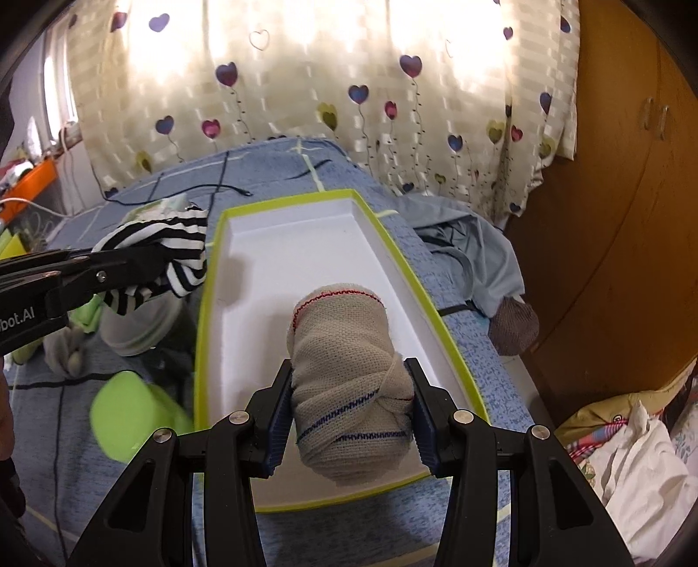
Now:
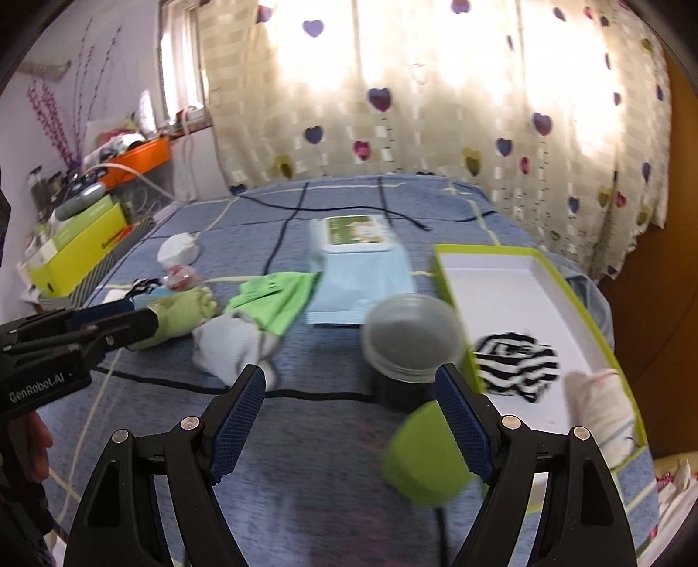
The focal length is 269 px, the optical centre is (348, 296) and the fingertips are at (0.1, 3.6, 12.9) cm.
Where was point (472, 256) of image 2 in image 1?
[275, 212]
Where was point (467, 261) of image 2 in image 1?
[270, 218]
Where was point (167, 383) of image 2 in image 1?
[39, 384]
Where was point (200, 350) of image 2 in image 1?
[45, 353]
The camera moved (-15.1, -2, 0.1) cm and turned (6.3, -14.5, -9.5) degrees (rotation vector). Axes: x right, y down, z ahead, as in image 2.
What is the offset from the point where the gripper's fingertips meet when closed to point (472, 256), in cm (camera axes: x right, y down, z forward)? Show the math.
In image 1: (275, 212)
Lens distortion: too large to triangulate
Depth: about 30.1 cm
Right of the camera: about 15.1 cm
Down from the camera: about -4.9 cm
From the fingertips = (right, down, depth) - fingertips = (15.1, -4.9, 30.1) - (0.1, 3.6, 12.9) = (15.0, -8.5, 17.2) cm
Between the fingers? no
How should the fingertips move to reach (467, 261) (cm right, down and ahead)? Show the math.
In image 1: (270, 218)
Lens distortion: too large to triangulate
Depth: about 30.4 cm
Right of the camera: about 14.6 cm
Down from the camera: about -4.3 cm
From the fingertips = (right, down, depth) - fingertips = (14.6, -4.3, 30.4) - (0.1, 3.6, 12.9) = (14.5, -7.9, 17.5) cm
Between the fingers? no
